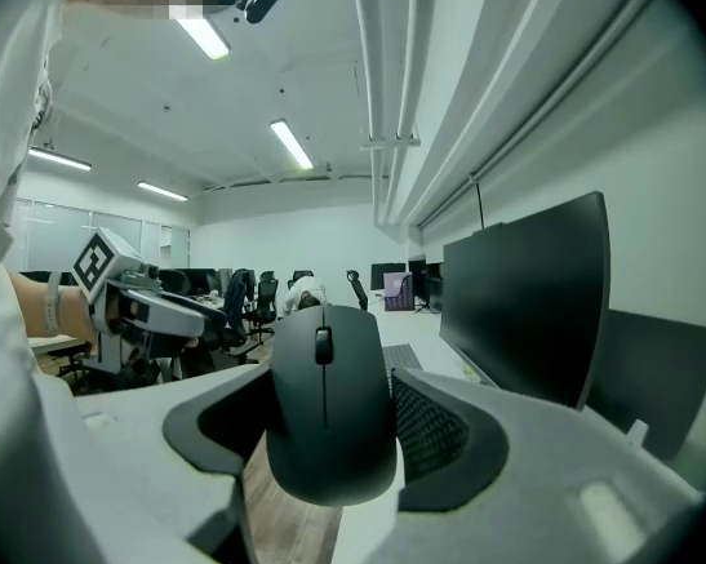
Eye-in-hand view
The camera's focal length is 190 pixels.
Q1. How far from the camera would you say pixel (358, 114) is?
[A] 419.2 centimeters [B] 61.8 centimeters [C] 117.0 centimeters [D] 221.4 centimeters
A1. D

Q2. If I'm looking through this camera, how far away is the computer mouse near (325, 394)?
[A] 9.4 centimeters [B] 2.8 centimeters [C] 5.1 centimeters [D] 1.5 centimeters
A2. A

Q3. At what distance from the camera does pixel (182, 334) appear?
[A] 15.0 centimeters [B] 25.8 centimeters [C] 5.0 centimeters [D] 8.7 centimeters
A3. A

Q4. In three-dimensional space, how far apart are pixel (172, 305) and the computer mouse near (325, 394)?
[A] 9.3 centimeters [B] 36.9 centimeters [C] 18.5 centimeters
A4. C

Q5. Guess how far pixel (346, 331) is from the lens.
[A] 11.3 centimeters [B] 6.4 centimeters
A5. A

